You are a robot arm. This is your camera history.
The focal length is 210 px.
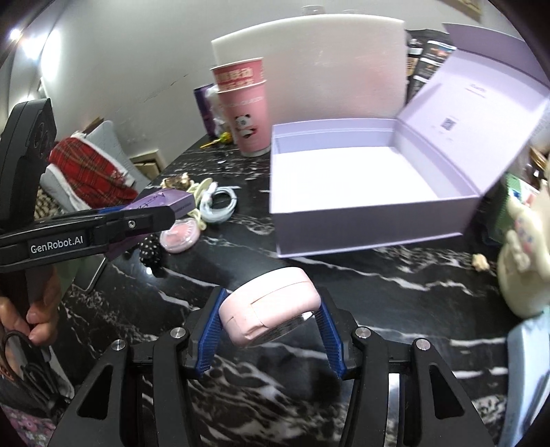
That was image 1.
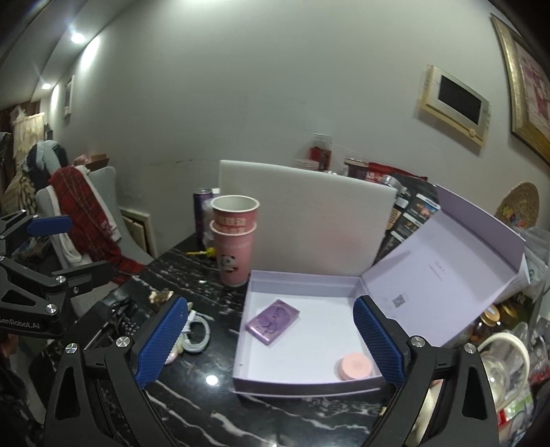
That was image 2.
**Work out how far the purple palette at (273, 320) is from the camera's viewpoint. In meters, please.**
0.343

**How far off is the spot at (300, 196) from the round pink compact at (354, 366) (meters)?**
0.298

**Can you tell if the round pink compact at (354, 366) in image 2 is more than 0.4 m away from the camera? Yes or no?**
No.

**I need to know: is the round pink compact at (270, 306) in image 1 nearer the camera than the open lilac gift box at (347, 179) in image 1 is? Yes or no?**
Yes.

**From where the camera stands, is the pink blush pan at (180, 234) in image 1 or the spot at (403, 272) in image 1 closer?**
spot at (403, 272) in image 1

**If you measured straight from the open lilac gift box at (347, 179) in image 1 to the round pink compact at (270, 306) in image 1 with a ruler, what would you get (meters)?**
0.244

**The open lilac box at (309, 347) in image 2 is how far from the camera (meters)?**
0.311

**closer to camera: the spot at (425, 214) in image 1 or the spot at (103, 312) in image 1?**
spot at (425, 214) in image 1

